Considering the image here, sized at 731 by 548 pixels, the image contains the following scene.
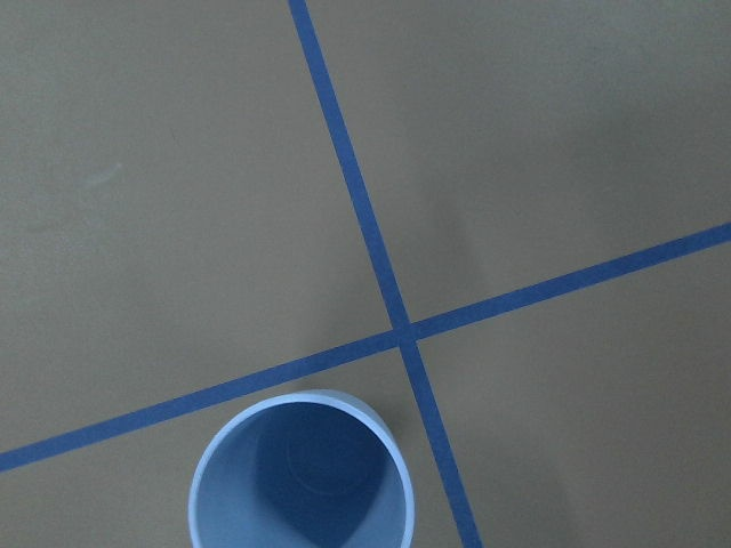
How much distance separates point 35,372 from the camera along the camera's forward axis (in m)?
0.302

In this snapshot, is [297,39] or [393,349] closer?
[393,349]

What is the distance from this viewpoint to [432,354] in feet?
0.962

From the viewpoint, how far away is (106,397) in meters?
0.298

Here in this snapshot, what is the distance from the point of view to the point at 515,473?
0.285 metres

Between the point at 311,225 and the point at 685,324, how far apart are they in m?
0.214

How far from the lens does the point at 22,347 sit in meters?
0.304

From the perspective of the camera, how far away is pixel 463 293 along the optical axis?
0.296 metres

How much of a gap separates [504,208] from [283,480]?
19.0 cm

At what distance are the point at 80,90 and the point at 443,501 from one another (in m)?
0.318

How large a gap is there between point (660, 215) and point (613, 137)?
2.01 inches

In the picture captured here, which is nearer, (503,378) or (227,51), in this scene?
(503,378)

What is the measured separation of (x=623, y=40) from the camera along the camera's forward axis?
30.8 cm

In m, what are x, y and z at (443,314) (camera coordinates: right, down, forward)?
(0.043, 0.021, 0.295)

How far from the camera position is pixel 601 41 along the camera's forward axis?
308 millimetres

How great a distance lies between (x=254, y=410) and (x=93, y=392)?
159 mm

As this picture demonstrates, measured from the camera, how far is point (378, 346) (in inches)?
11.61

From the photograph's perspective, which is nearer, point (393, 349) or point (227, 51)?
point (393, 349)

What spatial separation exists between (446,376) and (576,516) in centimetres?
10.0

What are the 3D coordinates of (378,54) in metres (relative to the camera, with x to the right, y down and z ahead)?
(0.007, -0.132, 0.314)

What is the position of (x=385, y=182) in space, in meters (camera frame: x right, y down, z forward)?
(0.011, -0.055, 0.305)
